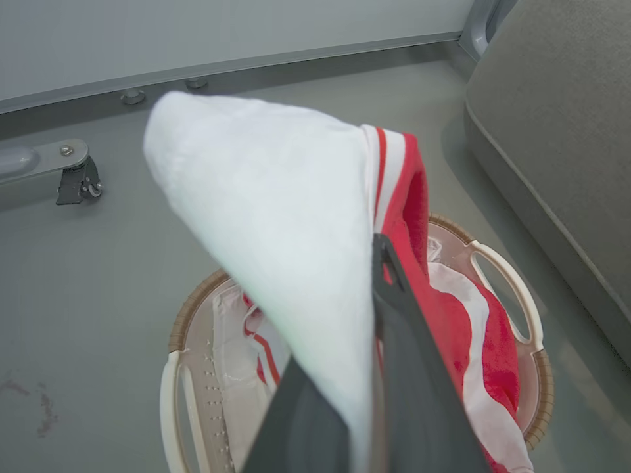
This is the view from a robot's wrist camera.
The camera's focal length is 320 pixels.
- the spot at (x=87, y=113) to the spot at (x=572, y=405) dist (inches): 33.6
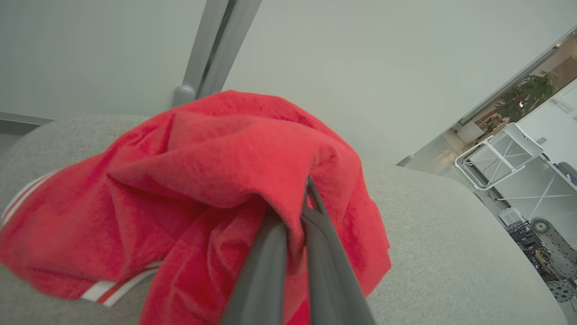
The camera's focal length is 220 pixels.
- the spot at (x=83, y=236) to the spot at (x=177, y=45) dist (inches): 15.7
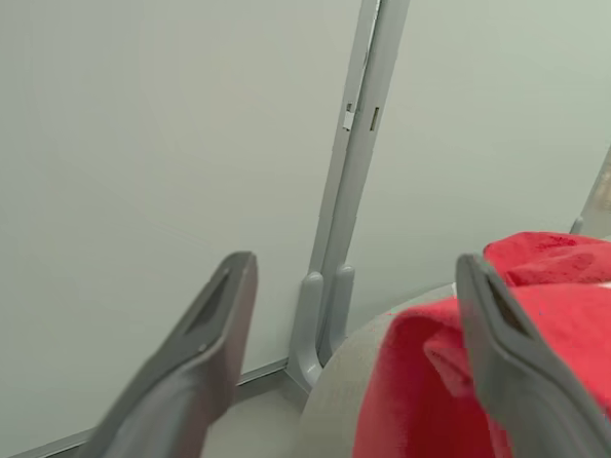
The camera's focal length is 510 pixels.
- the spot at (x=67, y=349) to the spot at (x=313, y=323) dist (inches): 14.3
